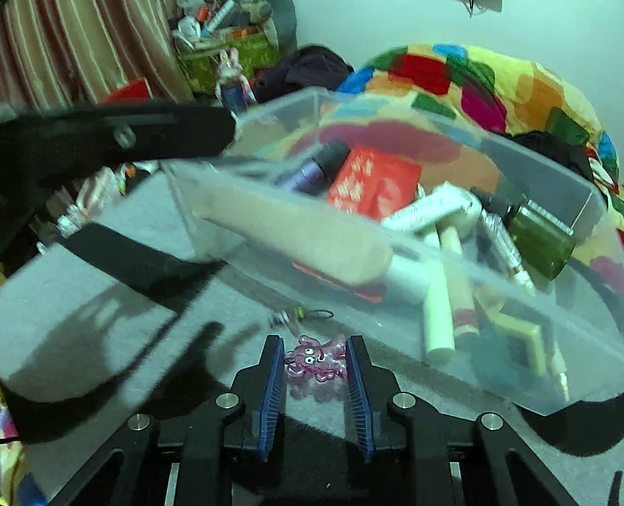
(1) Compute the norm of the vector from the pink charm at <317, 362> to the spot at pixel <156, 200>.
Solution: 206 mm
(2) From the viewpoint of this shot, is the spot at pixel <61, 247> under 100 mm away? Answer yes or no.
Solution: no
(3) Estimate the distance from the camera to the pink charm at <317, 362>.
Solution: 132 mm
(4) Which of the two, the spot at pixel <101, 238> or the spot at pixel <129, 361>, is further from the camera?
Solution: the spot at pixel <101, 238>
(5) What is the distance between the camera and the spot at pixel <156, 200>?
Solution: 239 mm
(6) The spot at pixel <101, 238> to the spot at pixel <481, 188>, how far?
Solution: 323 mm
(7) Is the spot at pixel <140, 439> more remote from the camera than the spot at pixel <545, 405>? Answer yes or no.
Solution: no
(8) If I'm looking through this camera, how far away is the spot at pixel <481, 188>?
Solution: 203 mm
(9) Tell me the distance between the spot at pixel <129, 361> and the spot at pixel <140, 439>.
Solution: 102 mm
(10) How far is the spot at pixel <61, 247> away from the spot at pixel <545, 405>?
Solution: 386 mm
